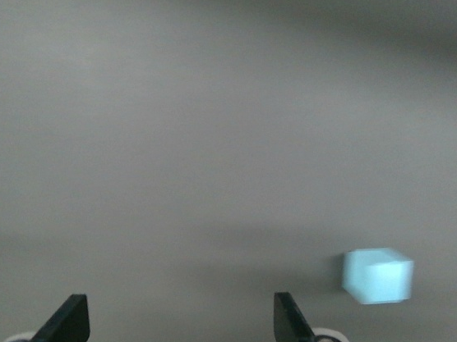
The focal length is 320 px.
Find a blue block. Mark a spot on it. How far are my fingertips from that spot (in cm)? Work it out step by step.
Where the fingertips would meet: pixel (182, 314), depth ≈ 16.4 cm
Blue block: pixel (378, 275), depth ≈ 47.2 cm
Forward = object depth - fingertip depth = 47.2 - 16.4 = 30.8 cm
Right of the fingertips ≈ 27.3 cm
Down from the fingertips ≈ 5.9 cm
Straight-line distance = √(forward² + right² + down²) = √(30.8² + 27.3² + 5.9²) = 41.6 cm
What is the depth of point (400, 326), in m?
0.546
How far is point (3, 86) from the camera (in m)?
0.439
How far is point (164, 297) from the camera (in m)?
0.507
